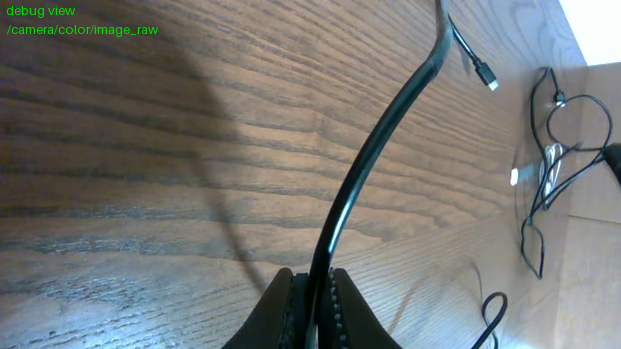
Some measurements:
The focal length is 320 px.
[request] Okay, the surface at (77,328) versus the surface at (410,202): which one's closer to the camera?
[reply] the surface at (77,328)
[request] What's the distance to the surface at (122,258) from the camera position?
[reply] approximately 10.8 cm
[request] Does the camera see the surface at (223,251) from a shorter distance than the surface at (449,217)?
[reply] yes
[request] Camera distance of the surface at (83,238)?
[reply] approximately 9.9 cm
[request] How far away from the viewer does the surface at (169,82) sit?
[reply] approximately 11.3 cm
